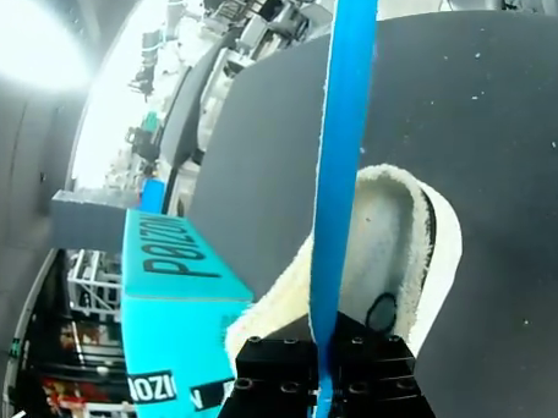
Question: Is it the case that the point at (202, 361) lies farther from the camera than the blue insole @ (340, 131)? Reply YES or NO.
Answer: YES.

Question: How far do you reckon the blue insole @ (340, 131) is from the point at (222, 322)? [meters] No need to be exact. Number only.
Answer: 0.27

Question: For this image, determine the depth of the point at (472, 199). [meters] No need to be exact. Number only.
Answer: 0.12

